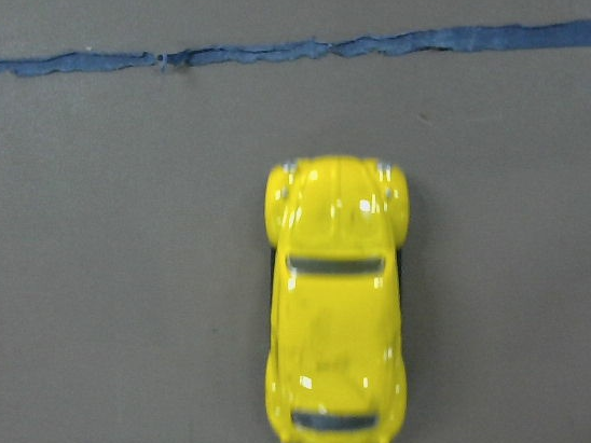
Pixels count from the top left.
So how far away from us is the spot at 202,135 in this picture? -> 19 cm.
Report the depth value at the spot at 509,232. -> 18 cm.
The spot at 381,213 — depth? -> 16 cm.
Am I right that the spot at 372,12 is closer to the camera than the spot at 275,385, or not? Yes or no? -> No.
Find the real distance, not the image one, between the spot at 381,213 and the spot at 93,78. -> 12 cm.
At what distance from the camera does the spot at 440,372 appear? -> 18 cm.
